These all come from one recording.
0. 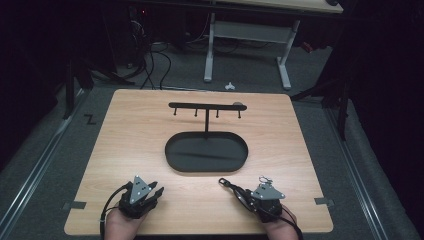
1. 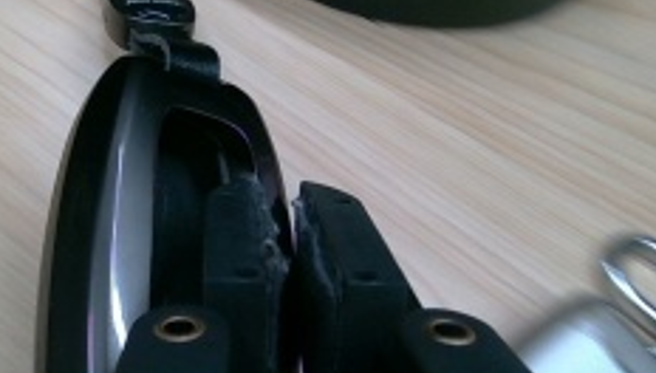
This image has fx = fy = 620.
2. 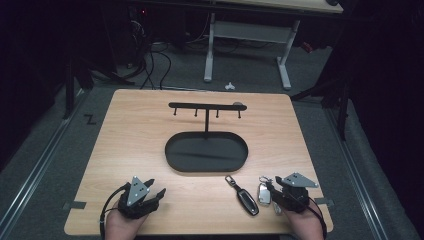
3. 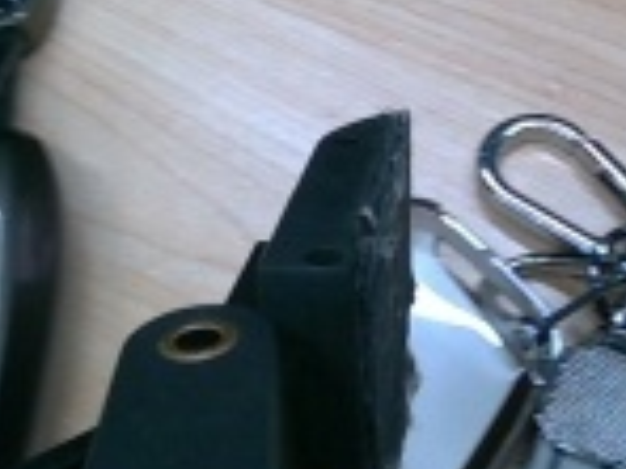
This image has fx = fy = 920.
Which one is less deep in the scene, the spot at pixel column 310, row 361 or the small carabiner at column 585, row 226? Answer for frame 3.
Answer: The spot at pixel column 310, row 361.
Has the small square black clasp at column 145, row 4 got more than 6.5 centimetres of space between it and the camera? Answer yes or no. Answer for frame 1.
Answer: Yes.
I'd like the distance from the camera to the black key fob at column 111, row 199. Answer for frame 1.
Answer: 8.2 centimetres.
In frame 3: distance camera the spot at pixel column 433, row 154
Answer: 16.3 centimetres.
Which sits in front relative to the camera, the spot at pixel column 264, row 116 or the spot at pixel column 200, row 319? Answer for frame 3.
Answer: The spot at pixel column 200, row 319.
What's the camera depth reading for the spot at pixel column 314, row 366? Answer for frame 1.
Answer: 8.2 centimetres.
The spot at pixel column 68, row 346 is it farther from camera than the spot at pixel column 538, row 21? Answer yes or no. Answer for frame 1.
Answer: No.
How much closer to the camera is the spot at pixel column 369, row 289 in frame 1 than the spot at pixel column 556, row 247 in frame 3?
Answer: 7.8 centimetres.
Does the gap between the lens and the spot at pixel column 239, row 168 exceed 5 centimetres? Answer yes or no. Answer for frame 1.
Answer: Yes.
